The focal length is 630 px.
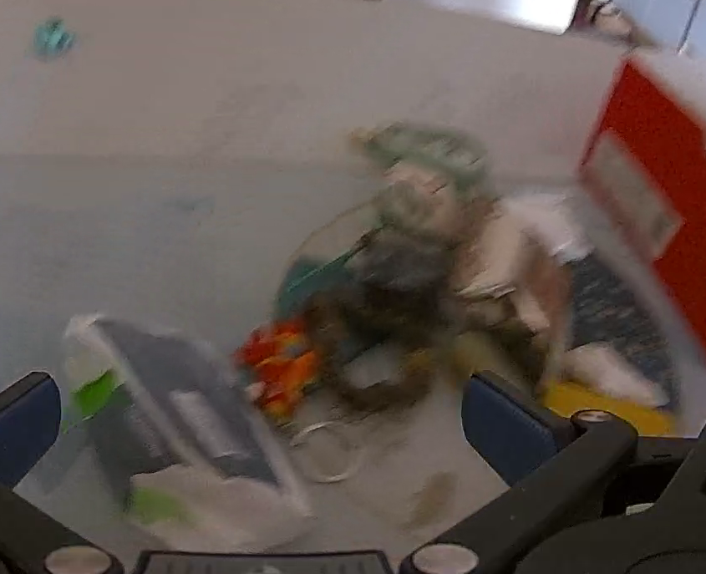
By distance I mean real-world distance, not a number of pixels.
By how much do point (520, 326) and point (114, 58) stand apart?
385 mm

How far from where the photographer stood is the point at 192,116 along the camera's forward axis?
43.1 centimetres

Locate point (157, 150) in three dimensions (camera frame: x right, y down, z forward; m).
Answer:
(-0.130, -0.091, 0.397)

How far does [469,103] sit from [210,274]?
28.9cm

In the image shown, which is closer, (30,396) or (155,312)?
(30,396)

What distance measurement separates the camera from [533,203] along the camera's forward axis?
0.409 meters

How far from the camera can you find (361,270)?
33.3 centimetres

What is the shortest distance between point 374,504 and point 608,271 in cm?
23.6

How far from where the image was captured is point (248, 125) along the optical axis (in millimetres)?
434

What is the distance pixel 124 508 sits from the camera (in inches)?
9.34

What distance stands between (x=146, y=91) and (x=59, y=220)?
152mm

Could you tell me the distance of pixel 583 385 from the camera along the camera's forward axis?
297 millimetres

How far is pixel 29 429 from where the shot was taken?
11.1 cm

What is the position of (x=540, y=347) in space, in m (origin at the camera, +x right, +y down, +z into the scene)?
(0.097, 0.032, 0.314)

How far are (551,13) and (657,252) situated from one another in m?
1.222

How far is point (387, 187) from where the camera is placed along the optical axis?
0.359 meters

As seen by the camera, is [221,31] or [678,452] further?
[221,31]

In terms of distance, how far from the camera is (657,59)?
0.406 m

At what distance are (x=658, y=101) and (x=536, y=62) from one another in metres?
0.250

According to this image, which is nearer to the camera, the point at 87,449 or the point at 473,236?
the point at 87,449

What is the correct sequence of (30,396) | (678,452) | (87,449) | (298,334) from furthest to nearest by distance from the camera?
(298,334) > (87,449) > (30,396) > (678,452)

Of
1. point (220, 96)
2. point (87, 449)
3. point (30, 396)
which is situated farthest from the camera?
point (220, 96)

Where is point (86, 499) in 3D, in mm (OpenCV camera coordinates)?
(-111, 94, 240)
